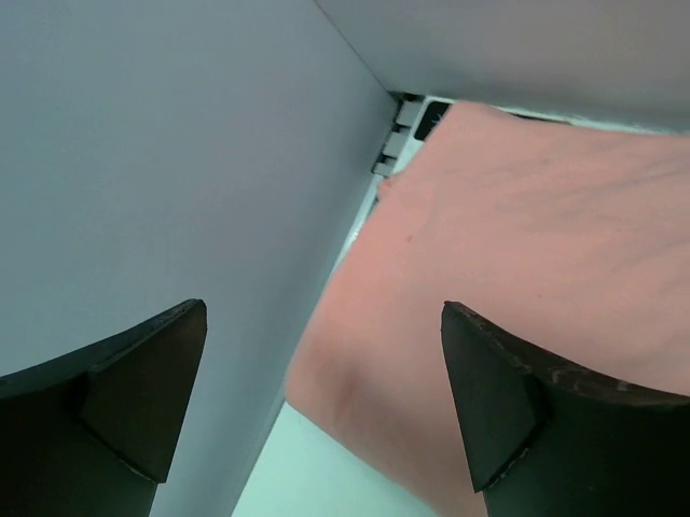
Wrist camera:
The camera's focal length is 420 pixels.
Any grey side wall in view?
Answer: yes
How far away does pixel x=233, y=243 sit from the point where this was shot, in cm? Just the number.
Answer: 30.7
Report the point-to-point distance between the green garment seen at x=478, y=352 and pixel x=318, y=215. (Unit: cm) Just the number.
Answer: not visible
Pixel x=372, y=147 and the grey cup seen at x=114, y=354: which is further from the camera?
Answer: not in frame
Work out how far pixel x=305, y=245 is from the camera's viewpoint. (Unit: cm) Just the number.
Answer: 36.7
